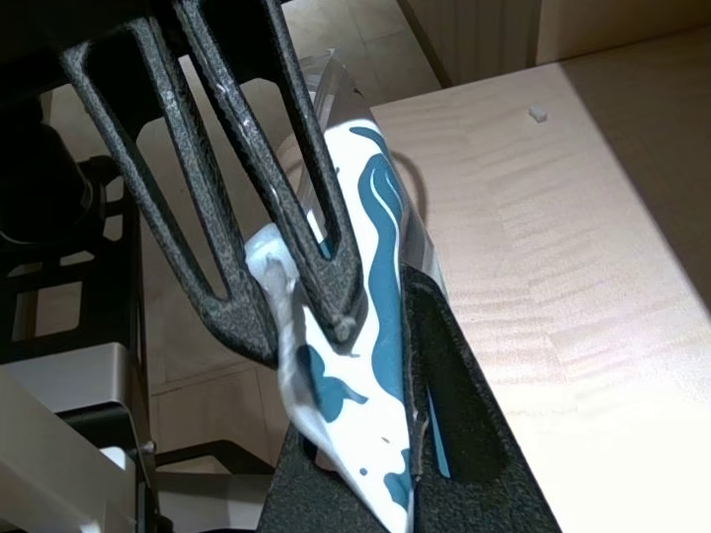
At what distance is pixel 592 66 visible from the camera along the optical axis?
44.3 centimetres

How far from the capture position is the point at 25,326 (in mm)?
514

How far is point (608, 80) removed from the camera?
432mm

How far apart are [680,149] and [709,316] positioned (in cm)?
11.6

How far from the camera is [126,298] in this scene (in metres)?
0.516

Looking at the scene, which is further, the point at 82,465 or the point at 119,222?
the point at 119,222

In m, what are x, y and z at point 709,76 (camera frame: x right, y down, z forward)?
(0.224, -0.120, 0.421)

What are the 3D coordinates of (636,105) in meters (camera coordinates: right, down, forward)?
(0.176, -0.101, 0.415)

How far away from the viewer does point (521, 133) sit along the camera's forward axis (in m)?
0.416

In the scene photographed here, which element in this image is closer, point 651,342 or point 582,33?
point 651,342

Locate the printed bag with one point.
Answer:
(364,378)

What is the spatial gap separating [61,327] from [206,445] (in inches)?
17.19

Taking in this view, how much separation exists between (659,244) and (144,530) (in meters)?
0.368

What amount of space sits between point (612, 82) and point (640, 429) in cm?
24.2

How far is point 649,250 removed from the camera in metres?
0.349

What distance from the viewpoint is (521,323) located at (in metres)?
0.333

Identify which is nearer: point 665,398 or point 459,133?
point 665,398

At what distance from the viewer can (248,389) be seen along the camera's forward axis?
117.2cm
